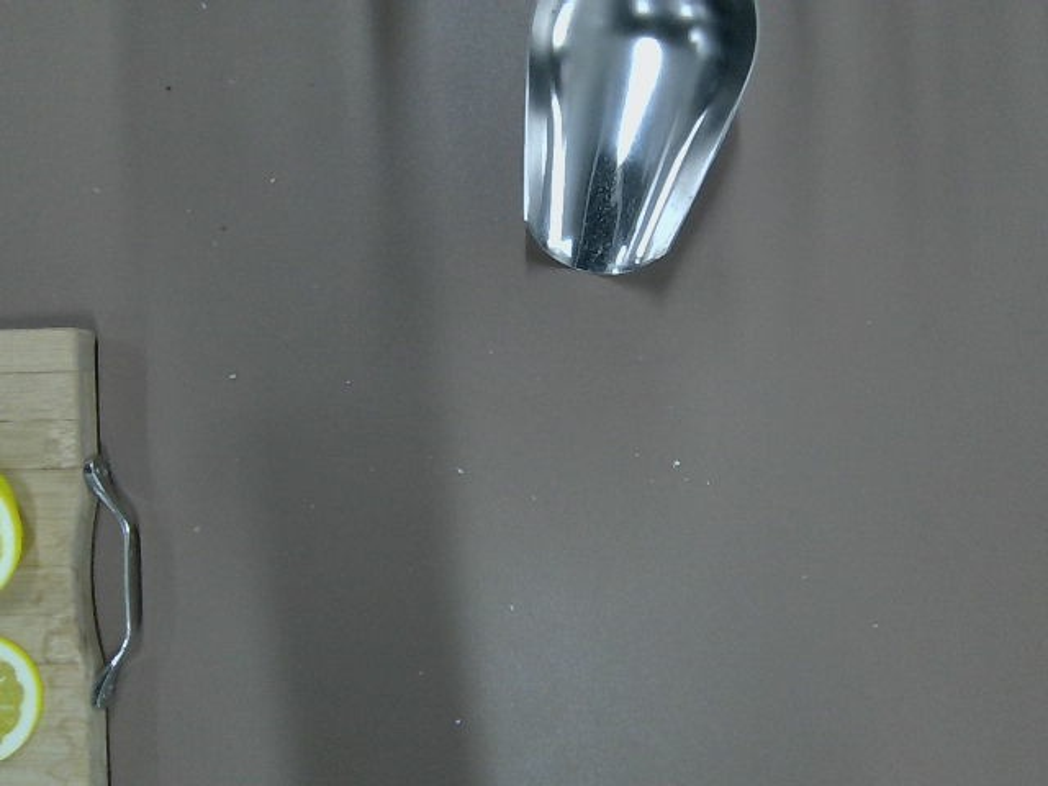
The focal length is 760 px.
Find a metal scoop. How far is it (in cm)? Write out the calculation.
Pixel: (634, 81)
Edge pixels: (527, 130), (723, 139)
Size in pixels = √((723 - 527)² + (139 - 130)²) = 196 px
Physical size ≈ 8.7 cm
Distance = focal length · physical size / size in pixels = 760 · 8.7 / 196 = 33.7 cm
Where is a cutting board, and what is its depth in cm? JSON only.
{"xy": [49, 413], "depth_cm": 35.1}
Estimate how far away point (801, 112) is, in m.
0.364
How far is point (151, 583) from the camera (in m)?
0.367
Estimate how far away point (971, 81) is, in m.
0.363
